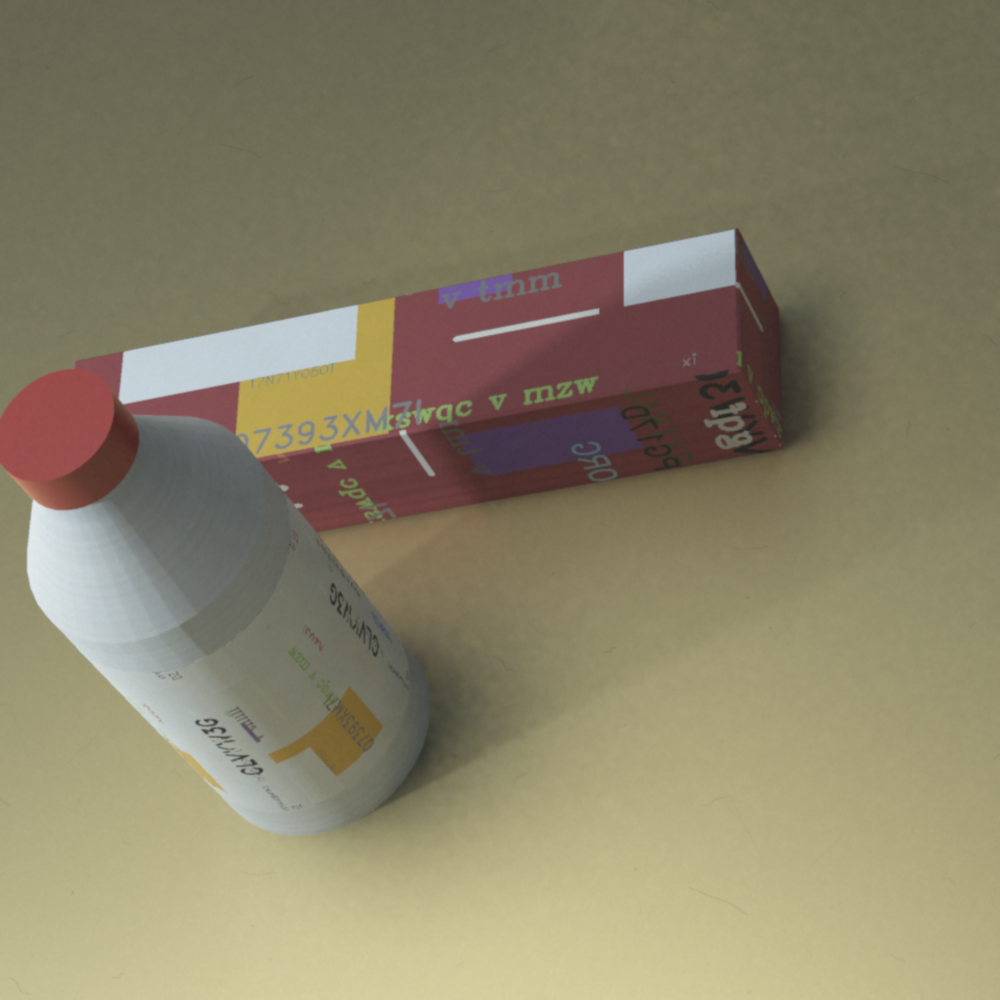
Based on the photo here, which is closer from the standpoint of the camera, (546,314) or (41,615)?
(546,314)

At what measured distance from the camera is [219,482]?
2.459 feet

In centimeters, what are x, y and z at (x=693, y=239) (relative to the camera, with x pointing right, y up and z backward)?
(5.0, 6.8, -83.8)

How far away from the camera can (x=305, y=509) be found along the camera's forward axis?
2.864 feet

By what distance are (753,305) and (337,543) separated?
0.134 metres

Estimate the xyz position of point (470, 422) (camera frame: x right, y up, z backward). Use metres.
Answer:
(-0.008, 0.020, -0.835)

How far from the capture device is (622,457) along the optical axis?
2.780 feet

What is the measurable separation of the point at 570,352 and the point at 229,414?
9.7 centimetres

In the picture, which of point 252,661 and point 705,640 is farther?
point 705,640

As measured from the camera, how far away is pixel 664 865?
2.601 ft

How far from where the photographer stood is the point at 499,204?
92.1 centimetres

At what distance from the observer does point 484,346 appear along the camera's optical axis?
84.5cm

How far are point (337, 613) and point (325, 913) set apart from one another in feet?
0.274

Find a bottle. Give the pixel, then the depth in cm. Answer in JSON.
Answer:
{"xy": [213, 606], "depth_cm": 74.8}

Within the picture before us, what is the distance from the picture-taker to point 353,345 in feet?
2.824

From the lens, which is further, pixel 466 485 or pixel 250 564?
pixel 466 485

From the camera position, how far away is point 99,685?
0.883 metres

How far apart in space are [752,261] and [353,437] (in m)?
0.115
